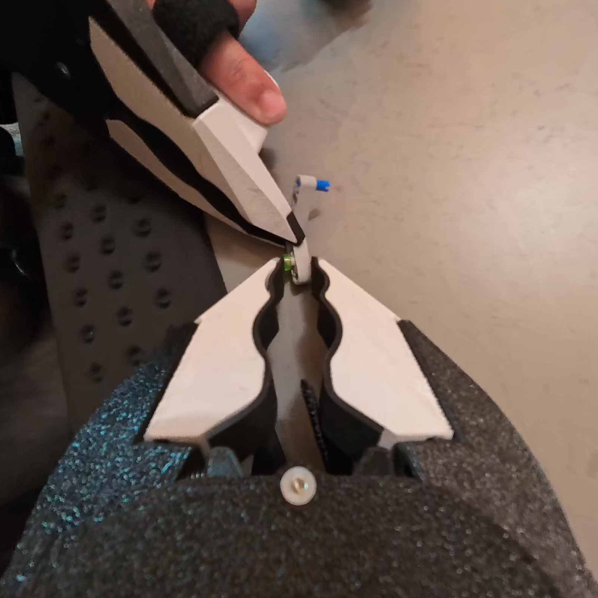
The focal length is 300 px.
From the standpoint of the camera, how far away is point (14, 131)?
230mm

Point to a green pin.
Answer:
(287, 263)

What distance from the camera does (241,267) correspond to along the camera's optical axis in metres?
0.167

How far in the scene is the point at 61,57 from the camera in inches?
4.39

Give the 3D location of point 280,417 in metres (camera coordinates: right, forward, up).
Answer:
(-0.009, 0.150, -0.058)

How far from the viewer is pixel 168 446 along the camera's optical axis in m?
0.063

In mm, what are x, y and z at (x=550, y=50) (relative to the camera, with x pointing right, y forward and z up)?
(117, 137, 116)

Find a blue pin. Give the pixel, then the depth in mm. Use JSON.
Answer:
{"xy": [322, 185], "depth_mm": 148}

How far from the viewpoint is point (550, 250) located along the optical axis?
0.127 m

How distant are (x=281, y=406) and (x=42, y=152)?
0.715 ft

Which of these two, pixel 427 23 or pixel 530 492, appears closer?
pixel 530 492

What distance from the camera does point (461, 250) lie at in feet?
0.450

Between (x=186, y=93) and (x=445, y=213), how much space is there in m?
0.118

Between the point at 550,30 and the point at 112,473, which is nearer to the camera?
the point at 112,473

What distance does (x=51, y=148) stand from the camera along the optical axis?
0.629ft

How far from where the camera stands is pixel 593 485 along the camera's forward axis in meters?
0.113

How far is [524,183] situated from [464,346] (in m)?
0.078

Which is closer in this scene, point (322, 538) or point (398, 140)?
point (322, 538)

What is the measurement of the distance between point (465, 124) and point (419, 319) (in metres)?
0.097

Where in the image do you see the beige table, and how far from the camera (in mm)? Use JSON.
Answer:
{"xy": [488, 243], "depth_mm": 134}
